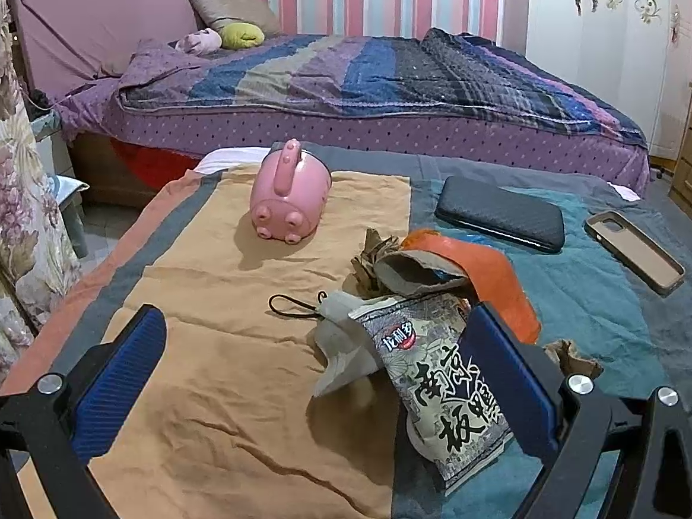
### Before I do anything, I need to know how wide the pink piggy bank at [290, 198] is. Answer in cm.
around 7.0 cm

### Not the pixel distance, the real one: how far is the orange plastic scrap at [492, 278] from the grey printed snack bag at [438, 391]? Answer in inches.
around 3.8 in

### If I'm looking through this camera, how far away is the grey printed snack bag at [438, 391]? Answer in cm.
around 16.5 cm

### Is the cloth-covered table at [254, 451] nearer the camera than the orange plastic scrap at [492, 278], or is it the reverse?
the cloth-covered table

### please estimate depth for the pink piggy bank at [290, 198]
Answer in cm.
around 32.9 cm

